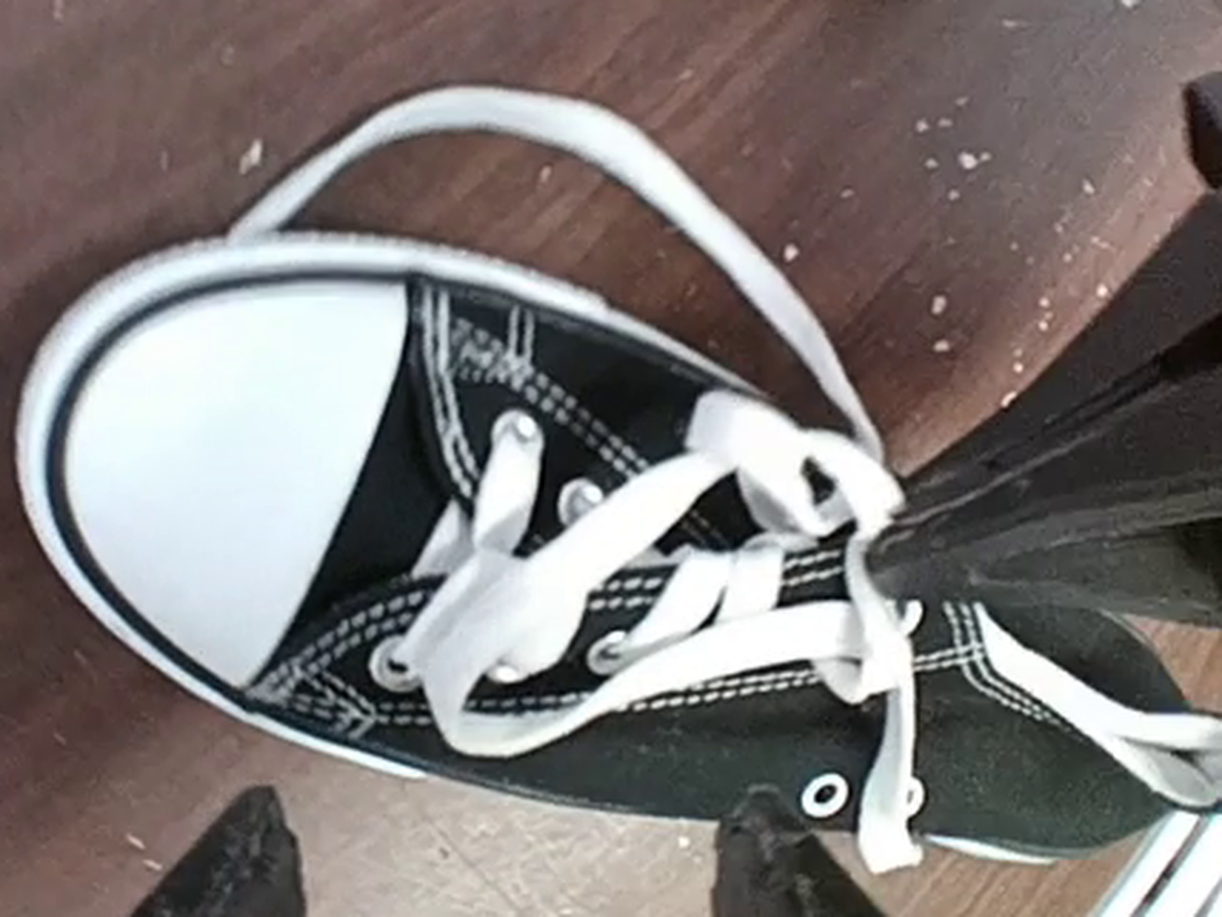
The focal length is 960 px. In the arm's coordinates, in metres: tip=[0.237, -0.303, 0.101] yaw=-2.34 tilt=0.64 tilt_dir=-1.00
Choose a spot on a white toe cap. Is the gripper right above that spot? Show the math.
White toe cap: pixel (224, 461)
Where the gripper would land: (457, 745)
Gap right in the picture ≈ -0.036 m
Gap up in the picture ≈ 0.043 m
Picture right, in the arm's axes = (cos(yaw), sin(yaw)) = (cos(-2.34), sin(-2.34)) = (-0.696, -0.718)
Picture up, in the arm's axes = (-sin(yaw), cos(yaw)) = (0.718, -0.696)
Move = gap right × picture right + gap up × picture up = -0.036 × (-0.696, -0.718) + 0.043 × (0.718, -0.696) = (0.056, -0.004) m
Target = tip + move = (0.237, -0.303) + (0.056, -0.004) = (0.293, -0.307) m
Distance to move = √(0.056² + (-0.004)²) = 0.056 m
Lined up (within 0.02 m)? 0.056 ≥ 0.02, so no
